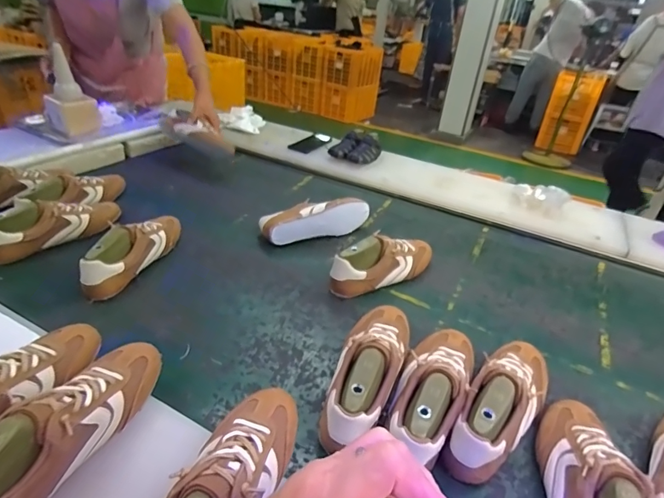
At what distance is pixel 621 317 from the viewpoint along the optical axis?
33.43 inches

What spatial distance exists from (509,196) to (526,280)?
13.88 inches

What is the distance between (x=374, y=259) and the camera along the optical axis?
81.4cm

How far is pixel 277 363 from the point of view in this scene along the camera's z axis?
2.153 ft

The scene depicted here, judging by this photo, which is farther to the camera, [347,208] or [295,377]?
[347,208]

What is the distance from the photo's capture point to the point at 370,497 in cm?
19.2

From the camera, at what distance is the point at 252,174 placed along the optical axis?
124.1 cm

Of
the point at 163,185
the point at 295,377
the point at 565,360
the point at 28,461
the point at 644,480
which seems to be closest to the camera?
the point at 28,461

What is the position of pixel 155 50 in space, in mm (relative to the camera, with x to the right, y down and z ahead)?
(-644, -723, 1530)

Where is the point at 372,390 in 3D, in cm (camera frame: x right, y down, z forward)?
(5.2, 18.1, 53.6)

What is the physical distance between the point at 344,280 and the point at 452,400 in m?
0.315

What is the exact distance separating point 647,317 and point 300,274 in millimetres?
720

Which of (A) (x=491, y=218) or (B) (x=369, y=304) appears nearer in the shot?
(B) (x=369, y=304)

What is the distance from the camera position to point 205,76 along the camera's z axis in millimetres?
1306

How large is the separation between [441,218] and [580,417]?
2.195 ft

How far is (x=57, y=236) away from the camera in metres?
0.861

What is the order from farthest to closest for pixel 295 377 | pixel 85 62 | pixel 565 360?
1. pixel 85 62
2. pixel 565 360
3. pixel 295 377

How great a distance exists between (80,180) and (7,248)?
9.34 inches

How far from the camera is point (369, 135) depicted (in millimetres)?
1331

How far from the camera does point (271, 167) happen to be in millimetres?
1273

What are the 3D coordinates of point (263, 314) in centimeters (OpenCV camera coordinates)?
(-12.2, 11.7, 75.0)

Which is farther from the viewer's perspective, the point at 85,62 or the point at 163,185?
the point at 85,62

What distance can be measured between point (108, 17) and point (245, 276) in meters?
1.069
